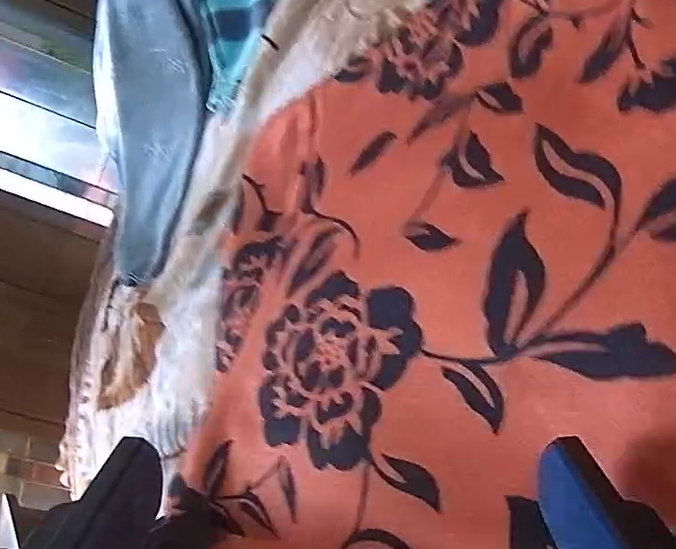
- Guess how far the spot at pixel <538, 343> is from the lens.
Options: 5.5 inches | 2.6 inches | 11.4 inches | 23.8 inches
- 5.5 inches
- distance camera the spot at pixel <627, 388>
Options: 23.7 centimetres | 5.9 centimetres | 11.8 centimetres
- 11.8 centimetres
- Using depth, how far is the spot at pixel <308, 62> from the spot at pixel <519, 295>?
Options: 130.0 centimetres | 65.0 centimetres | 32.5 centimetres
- 32.5 centimetres
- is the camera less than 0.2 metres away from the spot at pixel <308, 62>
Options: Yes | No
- No
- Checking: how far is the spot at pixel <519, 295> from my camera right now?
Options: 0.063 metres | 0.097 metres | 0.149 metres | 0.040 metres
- 0.149 metres
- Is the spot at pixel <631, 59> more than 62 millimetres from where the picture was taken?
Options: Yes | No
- Yes
